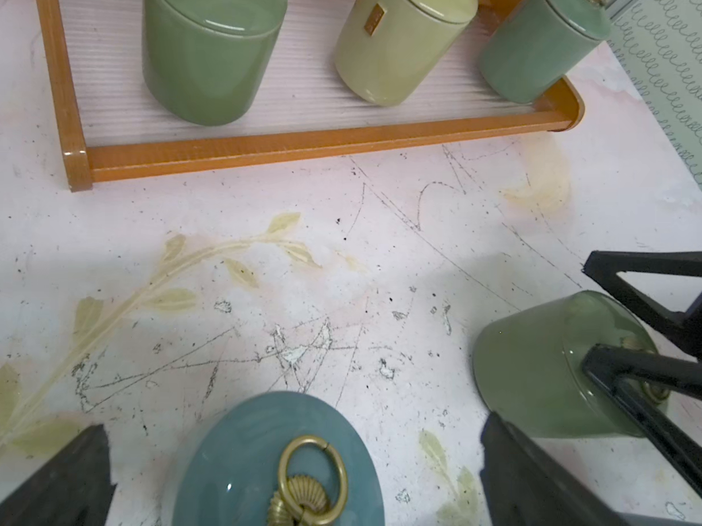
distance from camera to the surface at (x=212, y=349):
0.212m
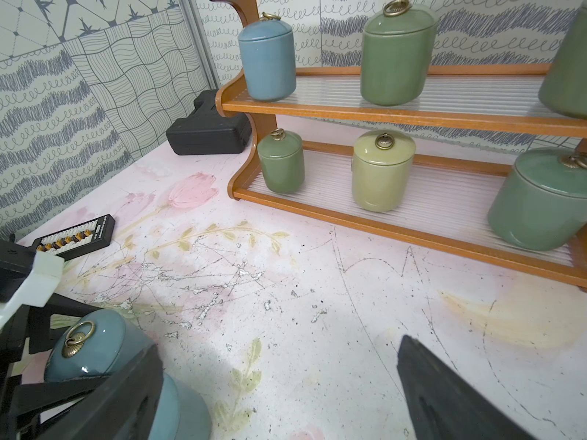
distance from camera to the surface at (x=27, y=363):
0.305m
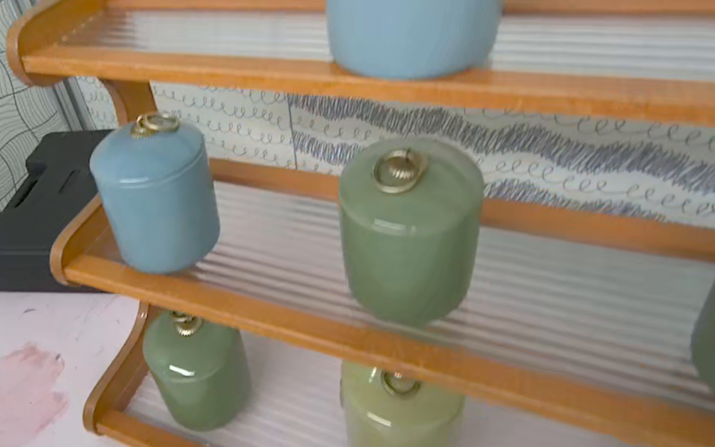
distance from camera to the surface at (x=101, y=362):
0.487m
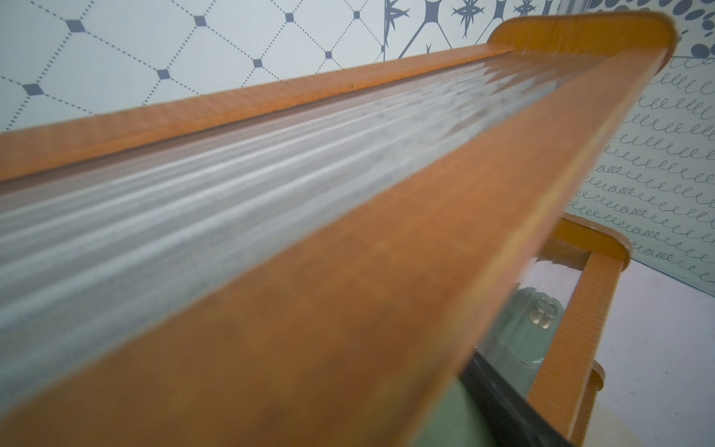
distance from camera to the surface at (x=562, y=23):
0.174m
